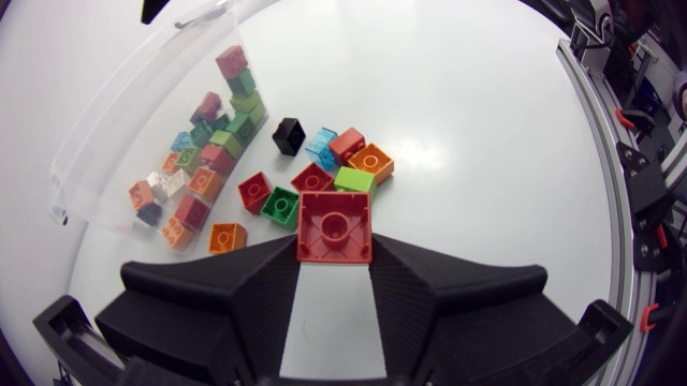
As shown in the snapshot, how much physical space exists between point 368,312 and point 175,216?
209 mm

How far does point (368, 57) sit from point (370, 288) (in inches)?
13.15

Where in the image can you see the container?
(113, 145)

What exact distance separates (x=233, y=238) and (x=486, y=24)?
0.588 m

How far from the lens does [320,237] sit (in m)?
0.103

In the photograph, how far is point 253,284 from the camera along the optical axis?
52 millimetres

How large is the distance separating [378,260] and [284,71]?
0.383 metres

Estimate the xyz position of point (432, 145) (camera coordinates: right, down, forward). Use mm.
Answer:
(105, -32, 244)

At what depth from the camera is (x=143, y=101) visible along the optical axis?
0.477 feet

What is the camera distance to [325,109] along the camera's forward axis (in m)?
0.310

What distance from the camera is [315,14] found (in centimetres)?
52.9

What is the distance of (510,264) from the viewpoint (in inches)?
6.38

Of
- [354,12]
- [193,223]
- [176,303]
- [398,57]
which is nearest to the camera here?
[176,303]

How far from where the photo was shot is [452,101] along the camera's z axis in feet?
0.889

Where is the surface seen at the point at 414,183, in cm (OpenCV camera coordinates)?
(7.9, 0.9, 22.6)

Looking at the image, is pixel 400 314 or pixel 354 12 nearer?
pixel 400 314

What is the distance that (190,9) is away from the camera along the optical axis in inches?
19.23

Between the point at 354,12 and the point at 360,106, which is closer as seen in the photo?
the point at 360,106

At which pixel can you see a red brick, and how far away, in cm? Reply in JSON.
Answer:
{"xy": [335, 223], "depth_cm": 10.2}
